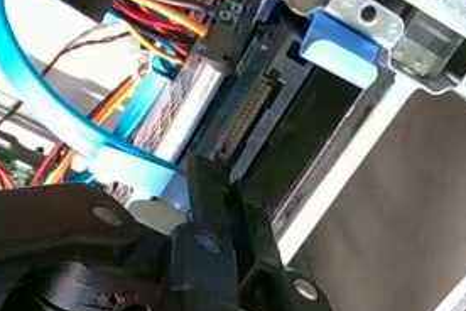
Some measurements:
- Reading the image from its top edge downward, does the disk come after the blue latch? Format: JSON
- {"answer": "yes"}
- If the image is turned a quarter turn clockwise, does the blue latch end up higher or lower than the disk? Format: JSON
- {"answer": "lower"}
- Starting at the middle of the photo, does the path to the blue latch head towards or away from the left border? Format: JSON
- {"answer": "away from"}
